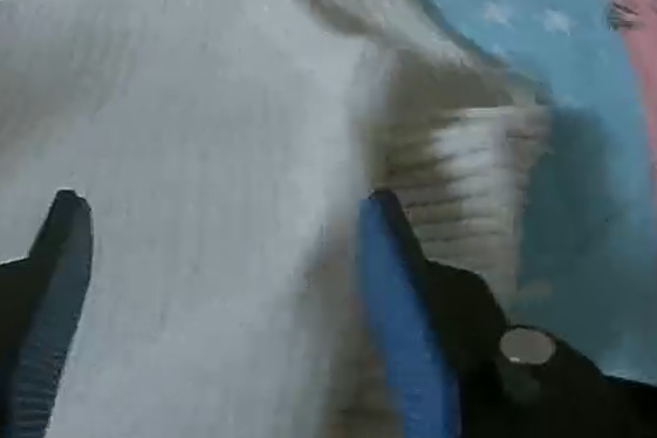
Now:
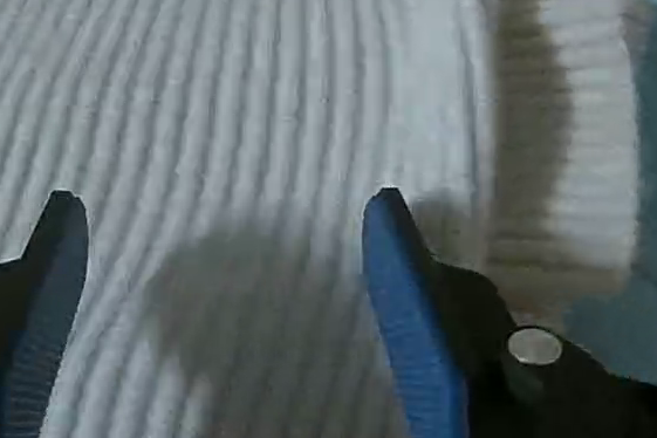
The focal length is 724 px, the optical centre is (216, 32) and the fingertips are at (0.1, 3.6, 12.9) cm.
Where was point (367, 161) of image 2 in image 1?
[278, 290]
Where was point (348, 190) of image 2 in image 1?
[262, 315]
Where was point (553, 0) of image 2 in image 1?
[444, 130]
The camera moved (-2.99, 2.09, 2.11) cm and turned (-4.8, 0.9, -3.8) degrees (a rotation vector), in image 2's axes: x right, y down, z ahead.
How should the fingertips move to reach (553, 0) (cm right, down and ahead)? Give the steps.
In image 1: (444, 130)
Lens distortion: too large to triangulate
Depth by eye ≈ 15.5 cm
Right of the camera ≈ 7.8 cm
Down from the camera ≈ -0.7 cm
From the fingertips = (right, down, depth) - fingertips = (7.8, -0.7, 15.5) - (0.1, 3.6, 12.9) = (7.7, -4.3, 2.6) cm
Between the fingers? no
